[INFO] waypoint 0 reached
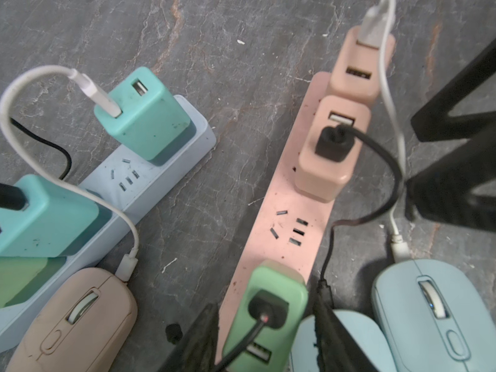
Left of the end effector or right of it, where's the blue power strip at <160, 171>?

left

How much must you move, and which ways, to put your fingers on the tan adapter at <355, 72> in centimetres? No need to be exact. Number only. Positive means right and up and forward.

[+5, +9, +6]

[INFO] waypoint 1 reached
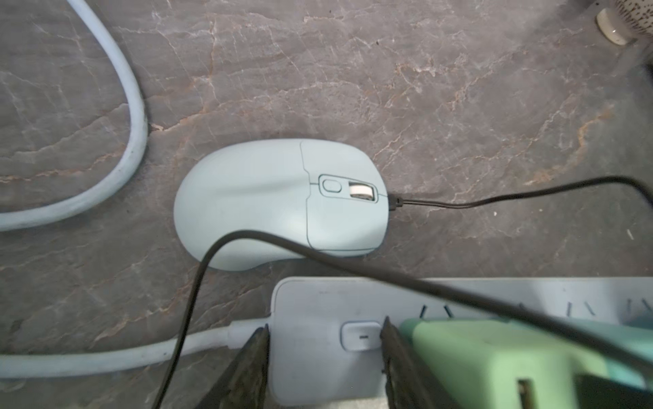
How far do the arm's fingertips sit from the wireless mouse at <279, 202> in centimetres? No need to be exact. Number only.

6

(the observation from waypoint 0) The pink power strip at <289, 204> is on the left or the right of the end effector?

right

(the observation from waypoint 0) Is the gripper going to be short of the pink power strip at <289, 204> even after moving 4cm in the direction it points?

yes

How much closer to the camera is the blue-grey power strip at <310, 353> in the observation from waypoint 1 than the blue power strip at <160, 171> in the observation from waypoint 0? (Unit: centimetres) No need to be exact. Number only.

7

